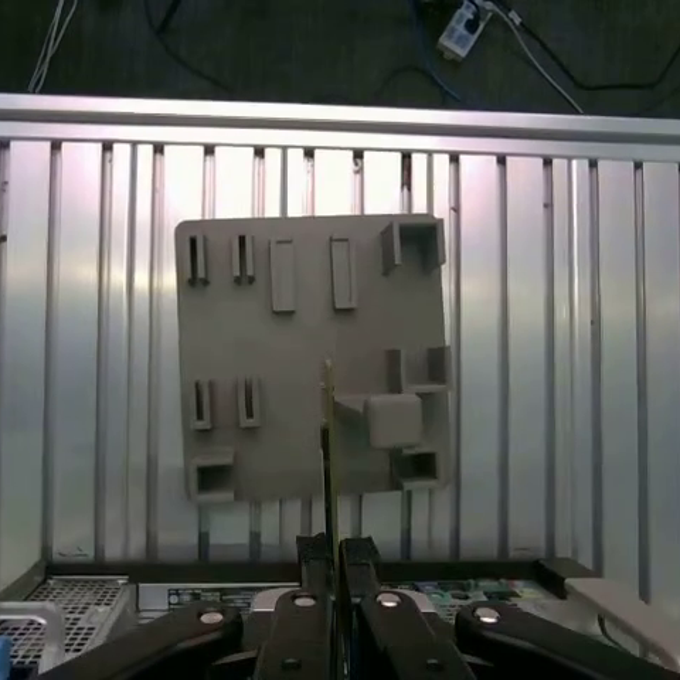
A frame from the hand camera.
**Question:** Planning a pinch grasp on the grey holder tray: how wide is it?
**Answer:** About 19.9 cm.

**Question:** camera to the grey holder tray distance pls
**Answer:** About 42.7 cm.

